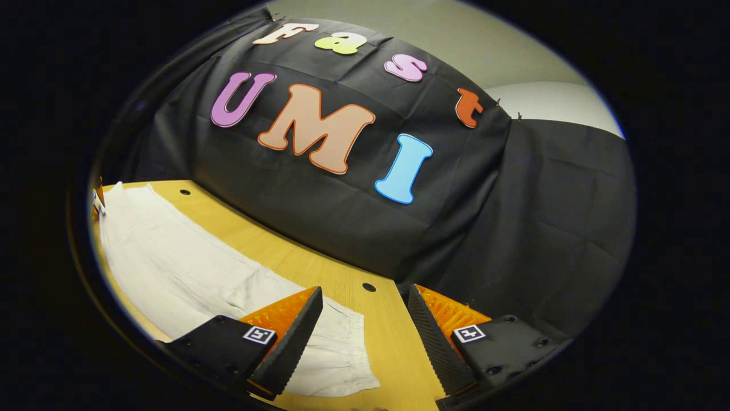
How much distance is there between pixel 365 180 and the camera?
0.598 metres

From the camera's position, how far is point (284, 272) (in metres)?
0.430

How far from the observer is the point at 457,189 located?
69.3 centimetres

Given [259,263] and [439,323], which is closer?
[439,323]

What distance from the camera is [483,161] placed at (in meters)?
0.712

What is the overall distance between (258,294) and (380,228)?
0.476 metres

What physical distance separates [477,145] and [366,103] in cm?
56.4

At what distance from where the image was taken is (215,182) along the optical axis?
0.485m

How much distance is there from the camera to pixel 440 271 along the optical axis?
0.774 m

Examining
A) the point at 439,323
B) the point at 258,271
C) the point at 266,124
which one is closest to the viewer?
the point at 439,323

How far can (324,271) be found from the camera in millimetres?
555

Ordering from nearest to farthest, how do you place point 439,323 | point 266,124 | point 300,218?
1. point 439,323
2. point 266,124
3. point 300,218

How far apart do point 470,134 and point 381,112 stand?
17.82 inches

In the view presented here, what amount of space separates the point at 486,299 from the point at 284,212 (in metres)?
0.898

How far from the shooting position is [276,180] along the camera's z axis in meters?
0.528

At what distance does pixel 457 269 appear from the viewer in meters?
0.737

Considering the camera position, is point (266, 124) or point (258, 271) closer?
point (258, 271)

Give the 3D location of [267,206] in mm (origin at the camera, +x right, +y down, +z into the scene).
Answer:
(-336, -12, 555)

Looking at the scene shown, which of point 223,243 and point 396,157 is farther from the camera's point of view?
point 396,157

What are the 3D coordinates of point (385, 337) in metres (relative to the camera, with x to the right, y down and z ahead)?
(0.048, 0.350, 0.338)

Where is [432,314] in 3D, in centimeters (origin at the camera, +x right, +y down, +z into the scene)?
(4.3, 7.7, 9.4)

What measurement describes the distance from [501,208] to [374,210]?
606 mm

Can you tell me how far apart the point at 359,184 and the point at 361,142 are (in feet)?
0.517
